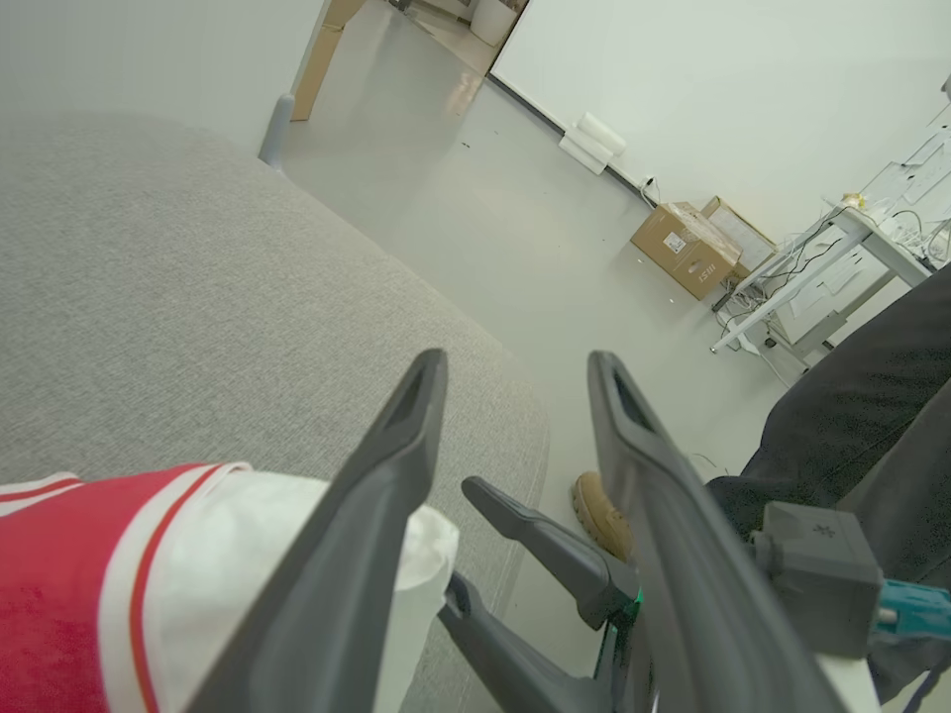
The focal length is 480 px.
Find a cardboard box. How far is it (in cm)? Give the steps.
Pixel: (676, 239)
Opposite edges: (651, 215), (724, 277)
Span in pixels = √((724 - 651)² + (277 - 215)²) = 96 px
Physical span ≈ 51.9 cm
Distance from the camera = focal length × physical span / span in pixels = 480 × 51.9 / 96 = 259.5 cm
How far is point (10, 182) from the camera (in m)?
0.29
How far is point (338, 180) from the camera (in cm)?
144.9
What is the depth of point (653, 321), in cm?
208.0
